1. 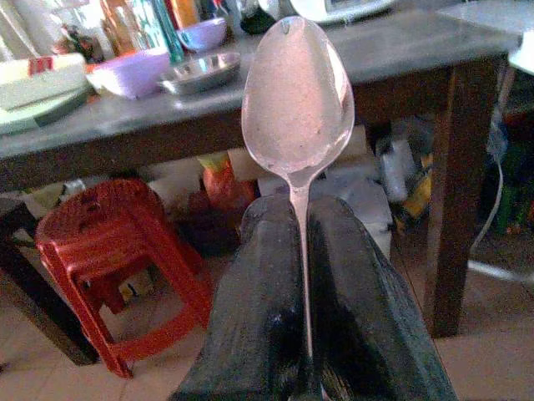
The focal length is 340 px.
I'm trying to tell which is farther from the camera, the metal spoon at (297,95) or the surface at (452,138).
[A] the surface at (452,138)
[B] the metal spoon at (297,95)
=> A
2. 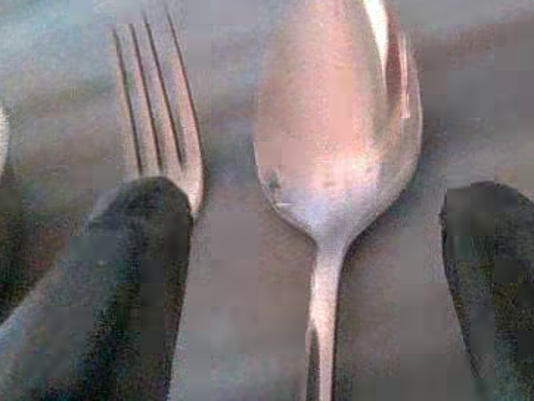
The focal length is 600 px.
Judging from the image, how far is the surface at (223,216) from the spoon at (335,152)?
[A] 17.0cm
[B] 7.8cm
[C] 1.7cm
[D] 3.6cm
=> D
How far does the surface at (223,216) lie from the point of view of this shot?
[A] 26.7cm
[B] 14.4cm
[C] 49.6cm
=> B
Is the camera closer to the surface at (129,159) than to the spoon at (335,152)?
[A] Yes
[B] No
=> B
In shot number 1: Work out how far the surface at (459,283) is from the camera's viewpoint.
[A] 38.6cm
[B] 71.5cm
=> B
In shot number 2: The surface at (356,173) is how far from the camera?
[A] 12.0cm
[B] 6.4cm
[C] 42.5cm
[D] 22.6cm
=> A
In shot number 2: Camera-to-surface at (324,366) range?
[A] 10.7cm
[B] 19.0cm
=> A
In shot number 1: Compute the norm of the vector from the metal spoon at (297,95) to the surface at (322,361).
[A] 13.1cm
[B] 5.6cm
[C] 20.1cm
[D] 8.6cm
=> D
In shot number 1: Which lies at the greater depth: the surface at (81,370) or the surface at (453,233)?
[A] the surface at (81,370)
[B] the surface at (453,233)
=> A
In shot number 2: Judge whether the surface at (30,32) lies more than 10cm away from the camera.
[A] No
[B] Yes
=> B
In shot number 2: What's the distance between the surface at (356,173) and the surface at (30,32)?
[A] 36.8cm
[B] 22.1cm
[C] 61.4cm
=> B
